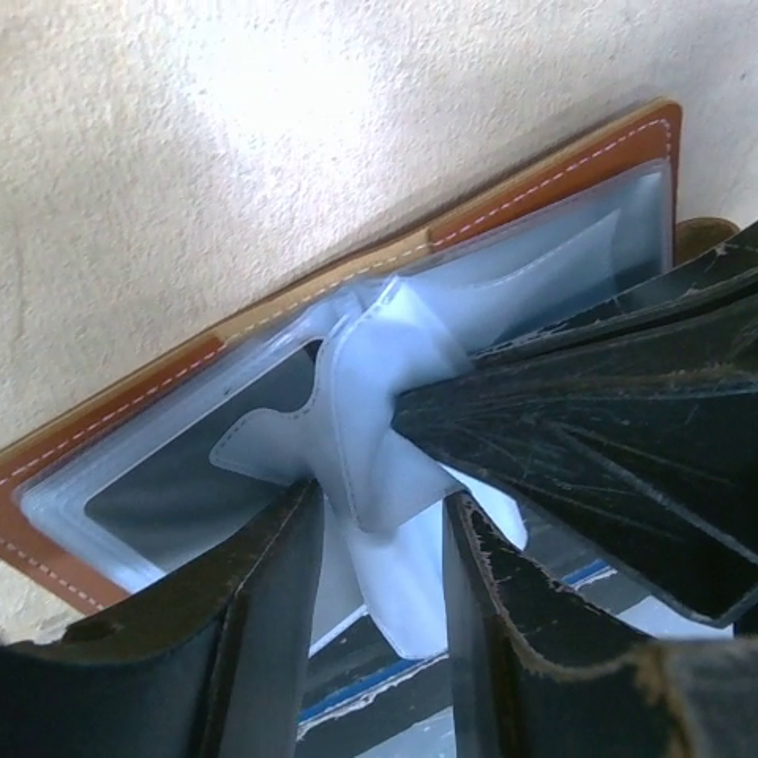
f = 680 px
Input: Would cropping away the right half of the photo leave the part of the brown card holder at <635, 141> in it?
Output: No
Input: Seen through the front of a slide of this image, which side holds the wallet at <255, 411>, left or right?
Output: Left
